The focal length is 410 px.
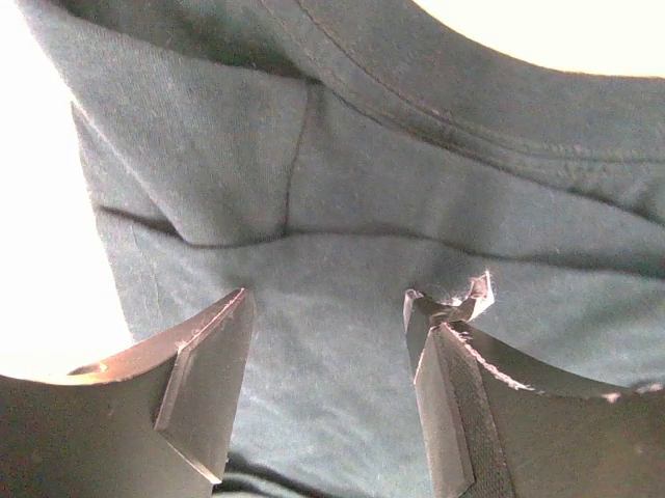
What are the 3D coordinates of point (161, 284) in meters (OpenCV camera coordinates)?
(-0.070, 0.015, 0.164)

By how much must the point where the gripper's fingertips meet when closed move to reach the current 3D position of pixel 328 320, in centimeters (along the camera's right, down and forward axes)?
(0.1, 0.9, 0.7)

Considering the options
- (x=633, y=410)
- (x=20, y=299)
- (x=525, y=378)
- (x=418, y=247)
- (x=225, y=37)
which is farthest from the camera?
(x=20, y=299)

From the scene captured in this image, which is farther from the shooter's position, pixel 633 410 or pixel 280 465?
pixel 280 465

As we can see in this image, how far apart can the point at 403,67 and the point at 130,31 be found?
7.8 centimetres

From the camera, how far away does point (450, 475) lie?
0.312 ft

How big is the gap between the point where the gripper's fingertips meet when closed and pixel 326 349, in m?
0.029

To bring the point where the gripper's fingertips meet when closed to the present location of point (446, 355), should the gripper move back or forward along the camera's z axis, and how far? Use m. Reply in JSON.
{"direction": "back", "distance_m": 0.048}

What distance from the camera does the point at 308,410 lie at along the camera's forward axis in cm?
19.0

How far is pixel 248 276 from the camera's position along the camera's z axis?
15.0 cm

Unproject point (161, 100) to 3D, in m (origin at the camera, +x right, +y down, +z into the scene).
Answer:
(-0.052, -0.044, 0.121)

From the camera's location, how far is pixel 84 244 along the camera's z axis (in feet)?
0.576

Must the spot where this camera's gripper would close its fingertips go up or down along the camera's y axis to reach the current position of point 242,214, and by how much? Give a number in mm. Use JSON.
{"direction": "up", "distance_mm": 30}

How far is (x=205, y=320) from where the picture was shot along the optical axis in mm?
108

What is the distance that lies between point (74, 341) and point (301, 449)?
137 millimetres

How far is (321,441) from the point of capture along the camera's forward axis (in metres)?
0.208

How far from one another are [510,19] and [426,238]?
6.7 centimetres

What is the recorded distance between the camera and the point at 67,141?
14.7 centimetres

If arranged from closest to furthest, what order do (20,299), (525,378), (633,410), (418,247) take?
(633,410)
(525,378)
(418,247)
(20,299)

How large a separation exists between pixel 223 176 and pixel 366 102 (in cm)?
5.1

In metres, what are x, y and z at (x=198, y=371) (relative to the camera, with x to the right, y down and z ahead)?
(-0.031, 0.028, 0.093)

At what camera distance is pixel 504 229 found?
132 mm

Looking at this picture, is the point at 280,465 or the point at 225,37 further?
the point at 280,465

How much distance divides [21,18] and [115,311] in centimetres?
12.5

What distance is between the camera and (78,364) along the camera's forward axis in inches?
9.12

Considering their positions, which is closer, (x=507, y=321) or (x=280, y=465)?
(x=507, y=321)

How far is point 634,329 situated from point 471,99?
98 mm
